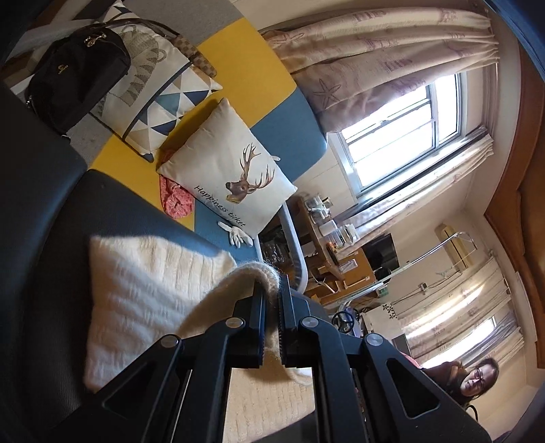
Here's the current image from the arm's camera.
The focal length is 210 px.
1. Say the depth of the cream knitted sweater at (143, 293).
155mm.
2. Range to the red cloth at (175, 201)?
586mm.
3. Camera distance of pixel (417, 333)?
2057mm.
4. Can you tell me whether the deer-print cushion at (232, 170) or the triangle-pattern cushion at (160, 92) is closer to the camera?
The triangle-pattern cushion.
5. Which is nearer to us in this shot, pixel (216, 77) or pixel (249, 198)?
Pixel (216, 77).
6. How much farther from the camera is pixel (390, 339) than pixel (217, 73)?
1659mm.
